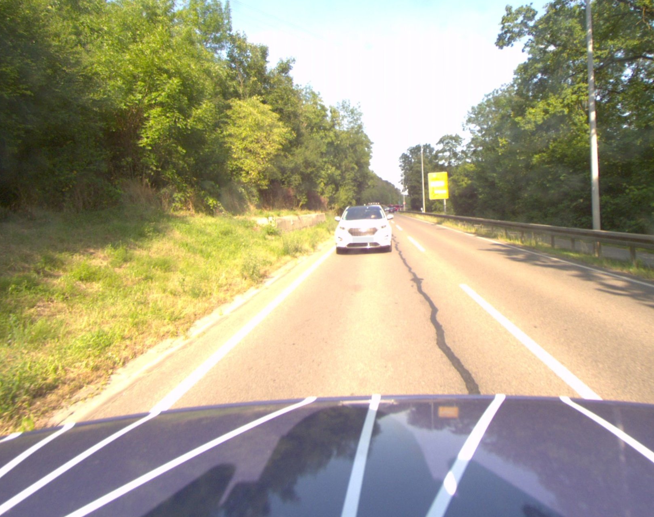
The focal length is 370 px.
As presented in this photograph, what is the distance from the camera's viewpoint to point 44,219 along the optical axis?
29.8 ft

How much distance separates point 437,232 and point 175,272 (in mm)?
16271

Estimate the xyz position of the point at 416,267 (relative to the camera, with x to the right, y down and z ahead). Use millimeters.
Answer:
(2555, 244, 9985)

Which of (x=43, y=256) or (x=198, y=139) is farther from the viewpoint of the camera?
(x=198, y=139)

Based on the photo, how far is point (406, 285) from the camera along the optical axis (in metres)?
7.79

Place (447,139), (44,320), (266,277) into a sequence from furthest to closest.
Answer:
(447,139) → (266,277) → (44,320)

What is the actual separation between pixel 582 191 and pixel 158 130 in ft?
53.8

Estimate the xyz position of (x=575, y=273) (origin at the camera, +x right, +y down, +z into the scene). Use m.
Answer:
(6.05, 0.38, 8.22)

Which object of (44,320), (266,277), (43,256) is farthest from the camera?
(266,277)

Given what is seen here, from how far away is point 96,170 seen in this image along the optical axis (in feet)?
39.7

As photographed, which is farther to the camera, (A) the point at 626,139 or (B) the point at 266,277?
(A) the point at 626,139

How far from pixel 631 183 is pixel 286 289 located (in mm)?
13896

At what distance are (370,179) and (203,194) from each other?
39.9 meters

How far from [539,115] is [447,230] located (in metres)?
9.49

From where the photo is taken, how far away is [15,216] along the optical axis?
334 inches

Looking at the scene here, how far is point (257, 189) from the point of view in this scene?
2182cm

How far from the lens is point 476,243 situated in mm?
15228

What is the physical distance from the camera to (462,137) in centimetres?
6665

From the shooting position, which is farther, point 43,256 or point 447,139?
point 447,139

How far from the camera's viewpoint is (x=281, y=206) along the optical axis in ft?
83.9

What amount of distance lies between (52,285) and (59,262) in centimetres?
92

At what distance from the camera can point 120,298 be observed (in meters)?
7.09

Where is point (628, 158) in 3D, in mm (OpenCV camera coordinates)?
(11576, -3718, 12231)
